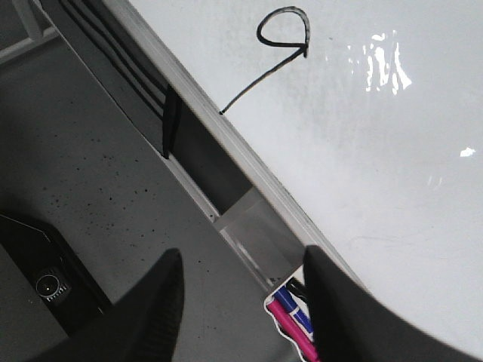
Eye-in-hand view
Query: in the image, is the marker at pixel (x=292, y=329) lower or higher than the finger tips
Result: lower
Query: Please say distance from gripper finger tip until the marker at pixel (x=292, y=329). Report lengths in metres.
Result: 0.357
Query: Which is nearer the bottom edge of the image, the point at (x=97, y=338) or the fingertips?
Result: the point at (x=97, y=338)
